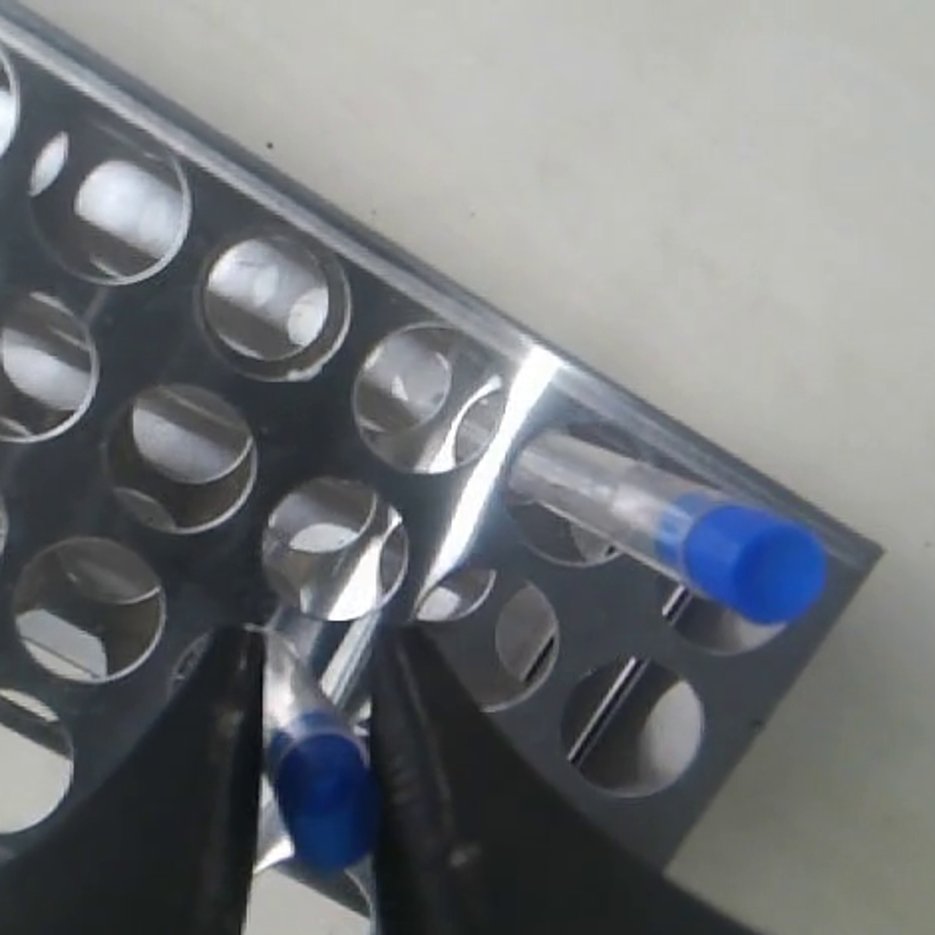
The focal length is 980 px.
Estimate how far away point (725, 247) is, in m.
0.226
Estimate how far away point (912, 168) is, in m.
0.226
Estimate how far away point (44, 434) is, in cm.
13.9
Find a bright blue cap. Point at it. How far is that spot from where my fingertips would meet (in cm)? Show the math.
Where the fingertips would meet: pixel (321, 697), depth ~ 12.0 cm
Bright blue cap: pixel (754, 561), depth ~ 10.6 cm
Forward = object depth - fingertip depth = 10.6 - 12.0 = -1.4 cm
Right of the fingertips ~ 4.7 cm
Down from the fingertips ~ -1.9 cm
Distance = sqrt(forward**2 + right**2 + down**2) = sqrt((-1.4)**2 + 4.7**2 + (-1.9)**2) = 5.3 cm
